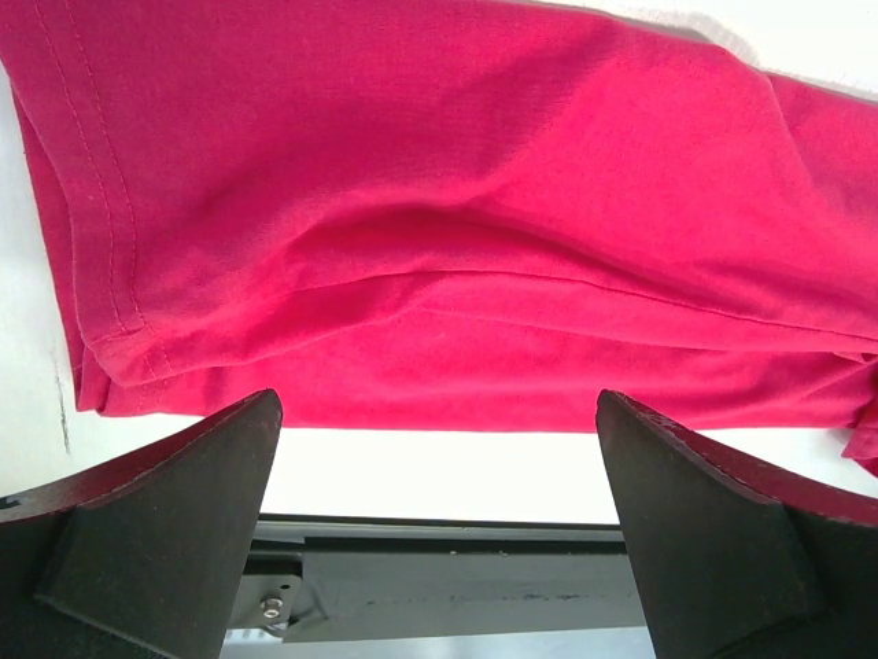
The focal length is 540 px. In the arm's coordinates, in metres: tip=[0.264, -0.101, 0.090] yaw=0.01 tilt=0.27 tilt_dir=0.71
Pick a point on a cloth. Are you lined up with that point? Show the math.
Cloth: at (401, 213)
Going straight down, the gripper lands at: (406, 289)
Offset right in the picture ≈ 0.001 m
Offset up in the picture ≈ 0.022 m
Picture right, in the arm's axes = (cos(yaw), sin(yaw)) = (cos(0.01), sin(0.01)) = (1.000, 0.010)
Picture up, in the arm's axes = (-sin(yaw), cos(yaw)) = (-0.010, 1.000)
Move = offset right × picture right + offset up × picture up = 0.001 × (1.000, 0.010) + 0.022 × (-0.010, 1.000) = (0.001, 0.022) m
Target = tip + move = (0.264, -0.101) + (0.001, 0.022) = (0.265, -0.079) m
Distance to move = √(0.001² + 0.022²) = 0.022 m
Lined up (within 0.02 m)? 0.022 ≥ 0.02, so no
